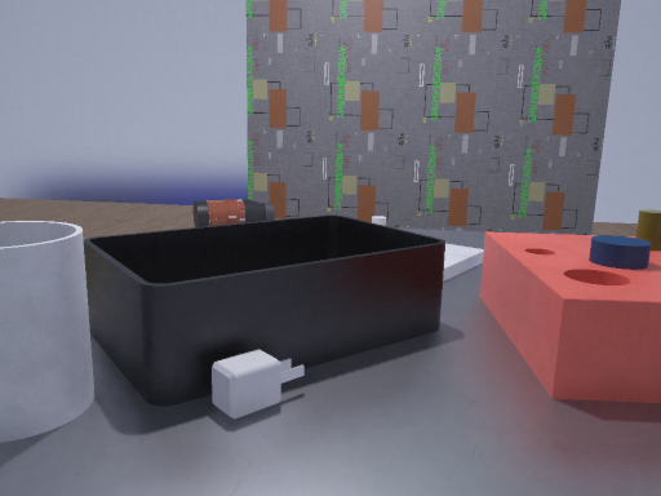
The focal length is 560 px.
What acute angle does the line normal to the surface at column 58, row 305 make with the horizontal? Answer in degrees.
0

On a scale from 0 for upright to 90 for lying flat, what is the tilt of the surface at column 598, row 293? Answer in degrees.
89

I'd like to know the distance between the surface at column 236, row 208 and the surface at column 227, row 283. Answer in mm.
503

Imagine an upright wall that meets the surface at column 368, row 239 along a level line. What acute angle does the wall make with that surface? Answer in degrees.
0

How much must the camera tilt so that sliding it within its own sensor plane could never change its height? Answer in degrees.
77

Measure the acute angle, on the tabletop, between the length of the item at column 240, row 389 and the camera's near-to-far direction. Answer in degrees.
49

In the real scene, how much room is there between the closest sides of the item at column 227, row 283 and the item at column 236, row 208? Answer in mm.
297

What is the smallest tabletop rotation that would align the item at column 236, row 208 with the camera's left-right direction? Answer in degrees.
23

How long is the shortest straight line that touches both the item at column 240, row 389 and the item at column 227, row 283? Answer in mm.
9

